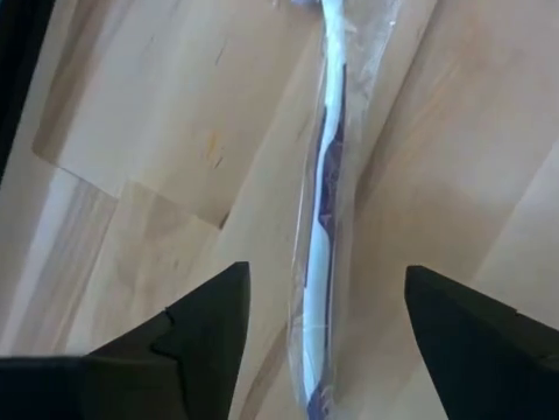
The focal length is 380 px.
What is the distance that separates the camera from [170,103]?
142 mm

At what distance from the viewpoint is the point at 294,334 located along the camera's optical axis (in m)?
0.144

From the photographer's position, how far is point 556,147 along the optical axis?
0.116 metres

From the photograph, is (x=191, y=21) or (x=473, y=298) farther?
(x=191, y=21)

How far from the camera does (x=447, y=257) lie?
128mm

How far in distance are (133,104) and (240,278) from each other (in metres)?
0.089

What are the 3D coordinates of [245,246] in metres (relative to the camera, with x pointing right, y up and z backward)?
(-0.013, -0.014, -0.143)

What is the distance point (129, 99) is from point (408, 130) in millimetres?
103

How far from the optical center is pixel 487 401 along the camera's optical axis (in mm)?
68

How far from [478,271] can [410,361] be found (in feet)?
0.133

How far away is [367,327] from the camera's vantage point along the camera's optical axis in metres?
0.137

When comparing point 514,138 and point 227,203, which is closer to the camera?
point 514,138

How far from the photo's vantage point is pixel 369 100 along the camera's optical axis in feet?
0.416

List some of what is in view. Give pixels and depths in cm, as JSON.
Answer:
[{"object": "purple wrapped toothbrush", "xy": [325, 152], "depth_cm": 12.5}]

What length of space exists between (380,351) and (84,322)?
0.124m

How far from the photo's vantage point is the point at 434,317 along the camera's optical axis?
0.283 feet

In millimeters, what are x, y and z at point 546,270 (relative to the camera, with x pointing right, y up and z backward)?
(89, -20, -121)

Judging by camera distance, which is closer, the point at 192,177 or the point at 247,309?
the point at 247,309
